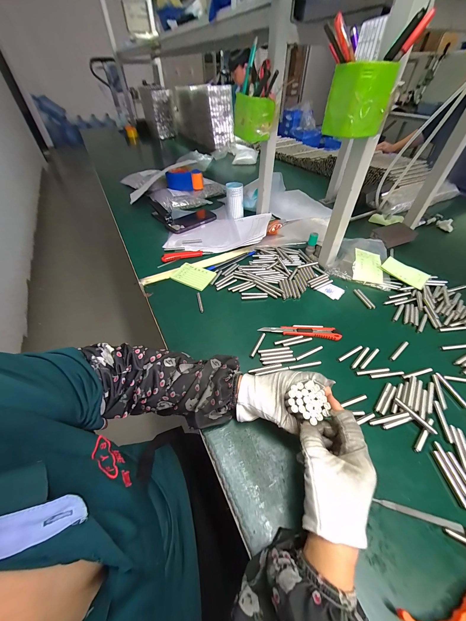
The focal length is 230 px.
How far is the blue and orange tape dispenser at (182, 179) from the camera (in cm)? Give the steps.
Edge pixels: (166, 179), (203, 179)
Physical size across the line of sight: about 14.0 cm
Size in the image = 203 - 166 = 37 px
Depth = focal length * physical size / size in the image = 230 * 14.0 / 37 = 87.0 cm
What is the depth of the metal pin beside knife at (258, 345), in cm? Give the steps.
Edge pixels: (264, 332), (251, 357)
Physical size across the line of sight: about 5.2 cm
Size in the image = sqrt((264 - 251)^2 + (357 - 332)^2) = 28 px
Depth = focal length * physical size / size in the image = 230 * 5.2 / 28 = 42.7 cm
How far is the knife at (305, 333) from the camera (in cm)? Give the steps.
Edge pixels: (259, 328), (341, 337)
Physical size across the line of sight: about 16.0 cm
Size in the image = sqrt((341 - 259)^2 + (337 - 328)^2) = 82 px
Depth = focal length * physical size / size in the image = 230 * 16.0 / 82 = 44.9 cm
